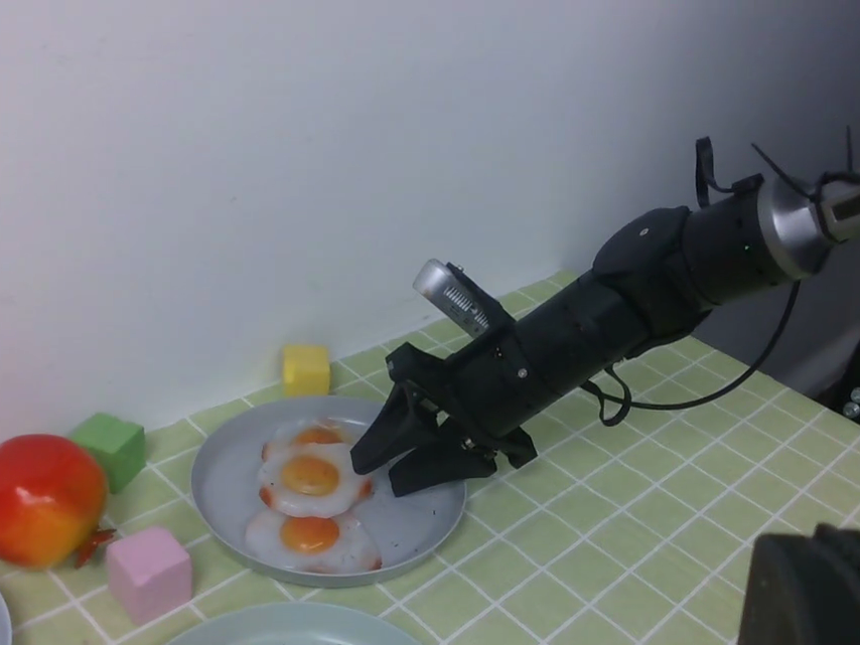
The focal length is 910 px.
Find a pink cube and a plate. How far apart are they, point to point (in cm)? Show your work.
Pink cube: pixel (150, 565), depth ≈ 51.3 cm
Plate: pixel (311, 635), depth ≈ 52.4 cm
Offset in the image plane ≈ 9.9 cm
Depth offset = 52.4 - 51.3 = 1.1 cm
Straight-line distance = √(offset in the image plane² + depth offset²) = √(9.9² + 1.1²) = 10.0 cm
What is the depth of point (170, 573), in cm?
51.6
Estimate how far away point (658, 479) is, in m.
0.716
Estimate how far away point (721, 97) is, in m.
1.080
